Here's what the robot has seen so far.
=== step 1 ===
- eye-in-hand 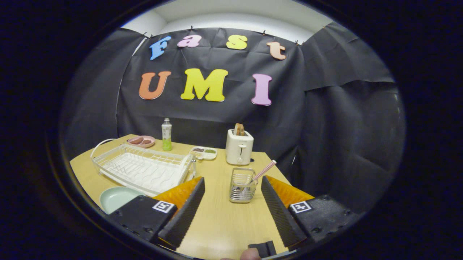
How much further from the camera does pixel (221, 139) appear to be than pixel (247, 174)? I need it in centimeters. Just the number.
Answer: 53.8
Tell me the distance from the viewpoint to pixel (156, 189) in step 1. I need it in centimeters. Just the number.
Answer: 25.8
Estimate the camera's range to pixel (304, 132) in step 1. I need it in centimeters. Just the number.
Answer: 86.5
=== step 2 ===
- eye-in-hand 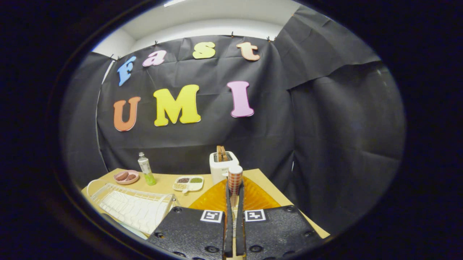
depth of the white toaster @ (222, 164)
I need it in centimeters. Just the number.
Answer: 44.5
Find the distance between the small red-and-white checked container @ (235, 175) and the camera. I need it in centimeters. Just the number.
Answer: 9.9
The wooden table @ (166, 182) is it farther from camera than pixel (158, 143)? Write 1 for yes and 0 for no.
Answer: 0
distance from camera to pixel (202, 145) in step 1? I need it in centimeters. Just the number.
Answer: 87.7
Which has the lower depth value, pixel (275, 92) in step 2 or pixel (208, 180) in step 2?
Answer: pixel (208, 180) in step 2
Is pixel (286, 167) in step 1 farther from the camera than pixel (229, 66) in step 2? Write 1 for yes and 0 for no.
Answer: 1
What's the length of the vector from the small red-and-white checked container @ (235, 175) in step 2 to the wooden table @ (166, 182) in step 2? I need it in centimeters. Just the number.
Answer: 64.0
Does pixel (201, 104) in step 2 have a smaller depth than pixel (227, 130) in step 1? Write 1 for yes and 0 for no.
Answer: 1
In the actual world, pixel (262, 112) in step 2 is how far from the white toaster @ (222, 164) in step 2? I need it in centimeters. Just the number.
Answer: 56.3
